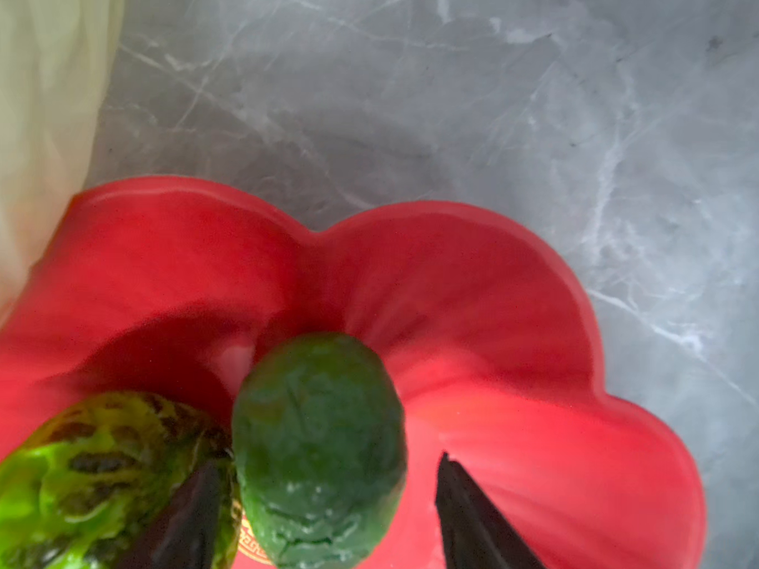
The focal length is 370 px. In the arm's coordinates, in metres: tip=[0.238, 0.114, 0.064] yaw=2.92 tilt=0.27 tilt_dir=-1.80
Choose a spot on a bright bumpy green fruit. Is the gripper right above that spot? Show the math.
Bright bumpy green fruit: at (62, 552)
Going straight down, the gripper lands at: (320, 373)
Gap right in the image ≈ -0.056 m
Gap up in the image ≈ -0.005 m
Image right, in the arm's axes = (cos(yaw), sin(yaw)) = (cos(2.92), sin(2.92)) = (-0.976, 0.220)
Image up, in the arm's axes = (-sin(yaw), cos(yaw)) = (-0.220, -0.976)
Move = gap right * image right + gap up * image up = -0.056 * (-0.976, 0.220) + (-0.005) * (-0.220, -0.976) = (0.056, -0.007) m
Goal = tip + move = (0.238, 0.114) + (0.056, -0.007) = (0.294, 0.107) m
Distance to move = sqrt(0.056^2 + (-0.007)^2) = 0.056 m
Lined up (within 0.02 m)? 0.056 >= 0.02, so no
